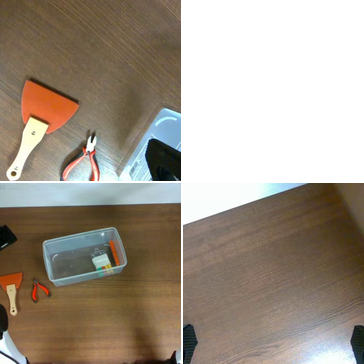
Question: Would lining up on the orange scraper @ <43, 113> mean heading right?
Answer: No.

